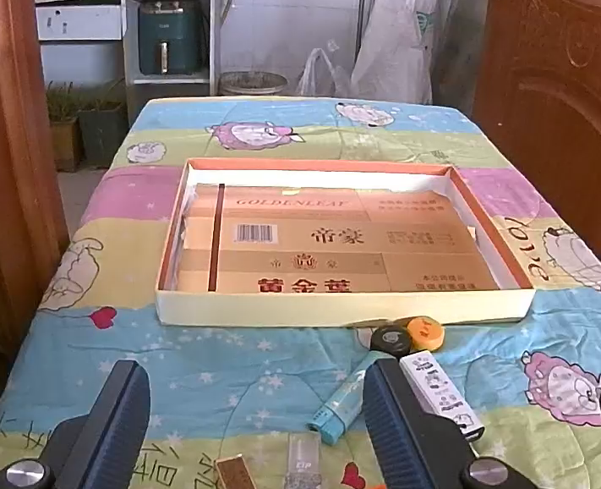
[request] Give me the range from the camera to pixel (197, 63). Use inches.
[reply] 73.8
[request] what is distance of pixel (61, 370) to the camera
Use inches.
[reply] 12.8
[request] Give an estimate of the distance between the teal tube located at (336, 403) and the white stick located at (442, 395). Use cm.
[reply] 7.2
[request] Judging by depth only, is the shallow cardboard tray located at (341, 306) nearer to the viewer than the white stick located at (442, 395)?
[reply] No
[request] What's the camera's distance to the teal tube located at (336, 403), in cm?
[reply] 32.1
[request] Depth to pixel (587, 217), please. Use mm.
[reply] 856
